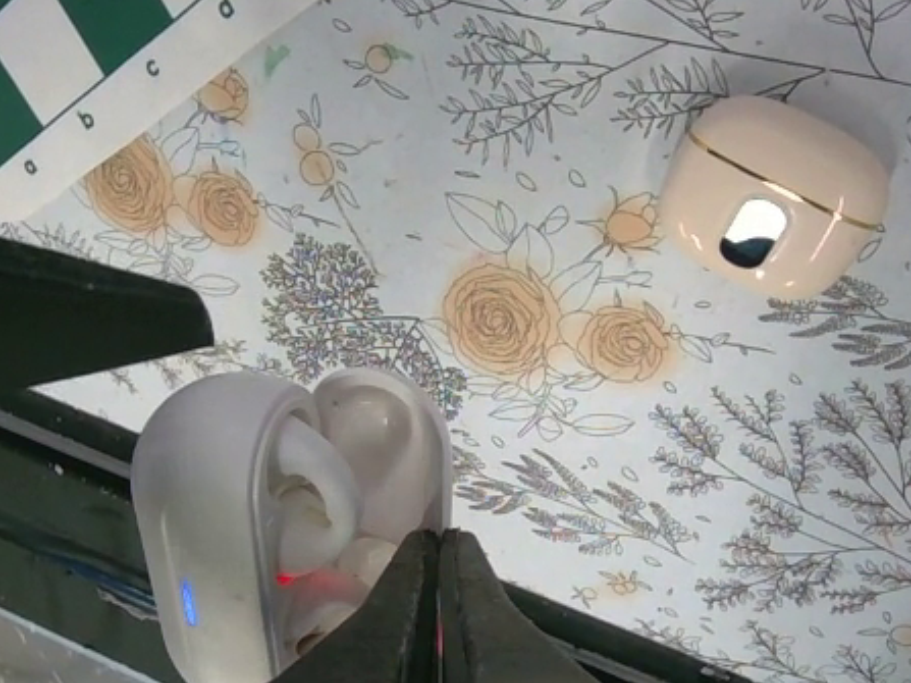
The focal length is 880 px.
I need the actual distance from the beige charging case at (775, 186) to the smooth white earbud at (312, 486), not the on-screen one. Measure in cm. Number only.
15.2

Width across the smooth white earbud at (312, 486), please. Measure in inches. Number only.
0.5

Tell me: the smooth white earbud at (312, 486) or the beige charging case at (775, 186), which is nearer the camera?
smooth white earbud

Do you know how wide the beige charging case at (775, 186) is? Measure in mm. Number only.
52

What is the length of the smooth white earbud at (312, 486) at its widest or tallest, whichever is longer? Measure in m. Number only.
0.022

